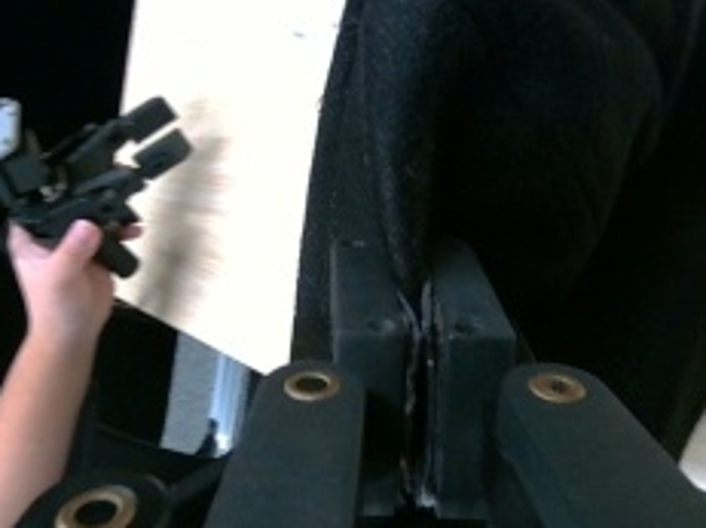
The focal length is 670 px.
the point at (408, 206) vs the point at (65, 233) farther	The point at (65, 233).
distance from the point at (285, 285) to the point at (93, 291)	16.7 cm.
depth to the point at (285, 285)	45.8 cm.
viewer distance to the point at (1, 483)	51.9 cm.
